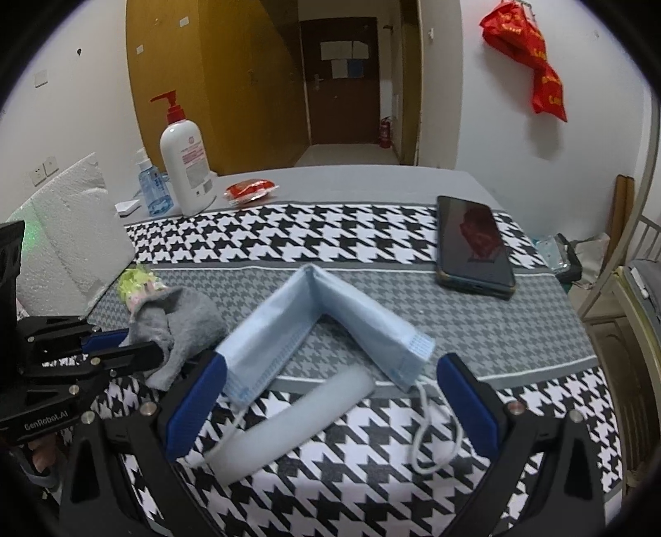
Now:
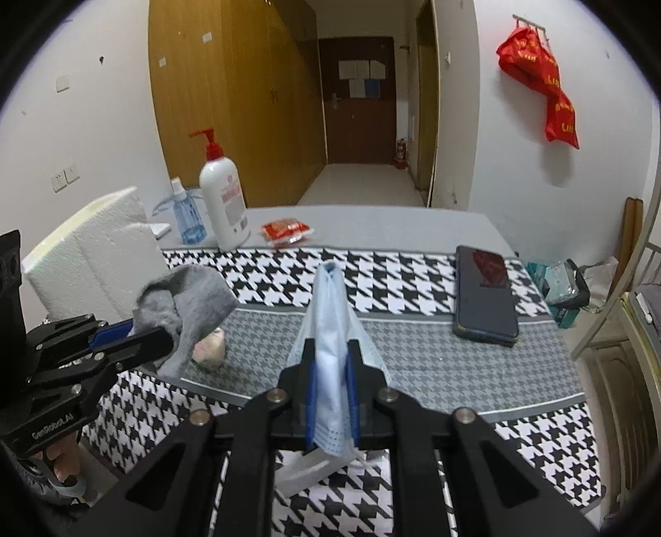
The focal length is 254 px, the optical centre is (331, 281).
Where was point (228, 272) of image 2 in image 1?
[188, 235]
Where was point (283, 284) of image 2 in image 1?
[241, 240]
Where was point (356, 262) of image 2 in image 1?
[323, 214]
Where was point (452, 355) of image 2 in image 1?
[436, 308]
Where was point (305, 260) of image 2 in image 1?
[267, 216]
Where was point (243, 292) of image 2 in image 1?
[200, 252]
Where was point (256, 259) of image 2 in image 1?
[218, 220]
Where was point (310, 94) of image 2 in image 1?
[291, 76]
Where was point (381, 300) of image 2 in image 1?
[349, 249]
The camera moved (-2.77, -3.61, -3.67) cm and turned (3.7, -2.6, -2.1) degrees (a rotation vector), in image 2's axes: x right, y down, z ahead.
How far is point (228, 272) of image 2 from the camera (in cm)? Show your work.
In image 1: (188, 235)
Lens distortion: too large to triangulate
Depth by eye ≈ 34.6 cm
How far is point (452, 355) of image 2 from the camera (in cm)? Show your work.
In image 1: (436, 308)
Lens distortion: too large to triangulate
Depth by eye ≈ 21.7 cm
